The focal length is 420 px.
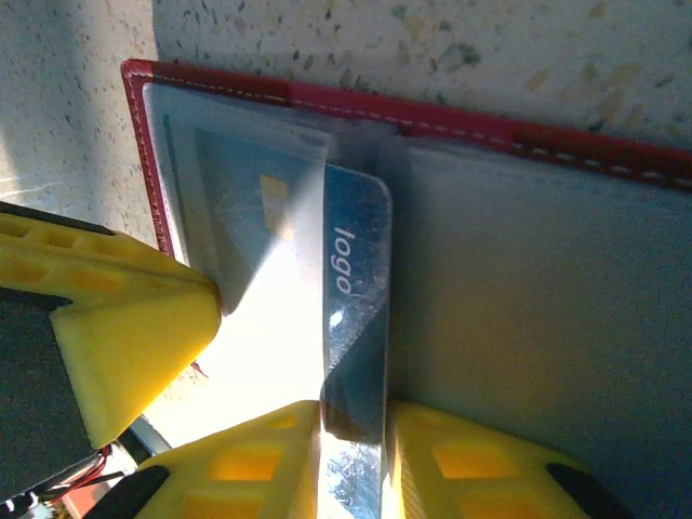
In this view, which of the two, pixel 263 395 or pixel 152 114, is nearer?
pixel 152 114

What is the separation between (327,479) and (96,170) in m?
0.144

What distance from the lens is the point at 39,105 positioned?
0.183m

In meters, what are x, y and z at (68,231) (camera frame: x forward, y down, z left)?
(0.110, -0.008, 0.073)

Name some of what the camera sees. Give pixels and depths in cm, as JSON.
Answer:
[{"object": "dark blue credit card", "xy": [357, 248], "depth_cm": 7.1}]

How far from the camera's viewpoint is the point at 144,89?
0.354ft

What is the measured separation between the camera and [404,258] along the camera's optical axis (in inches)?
2.86

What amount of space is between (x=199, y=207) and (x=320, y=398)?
0.058 metres

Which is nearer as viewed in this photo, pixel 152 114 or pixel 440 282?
pixel 440 282

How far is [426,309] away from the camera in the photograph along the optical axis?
74 mm

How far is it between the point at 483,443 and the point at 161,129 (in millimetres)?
103

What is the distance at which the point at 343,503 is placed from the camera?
0.103 m

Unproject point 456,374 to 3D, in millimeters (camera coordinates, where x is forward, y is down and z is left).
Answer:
(76, 20, -20)

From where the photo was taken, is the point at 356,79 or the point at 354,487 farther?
the point at 354,487

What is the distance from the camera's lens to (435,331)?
2.96 inches

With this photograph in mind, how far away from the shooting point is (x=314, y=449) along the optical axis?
0.080 meters

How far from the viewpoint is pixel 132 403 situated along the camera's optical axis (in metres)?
0.094

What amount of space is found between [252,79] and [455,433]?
3.07 inches
